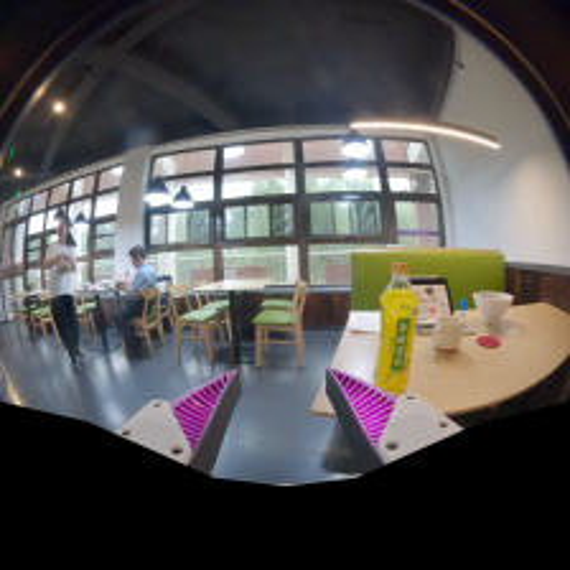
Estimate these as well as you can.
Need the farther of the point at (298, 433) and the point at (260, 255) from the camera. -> point at (260, 255)
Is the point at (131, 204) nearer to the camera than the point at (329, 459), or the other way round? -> point at (329, 459)
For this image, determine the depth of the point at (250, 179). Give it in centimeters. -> 328
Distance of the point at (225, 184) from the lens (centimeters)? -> 332
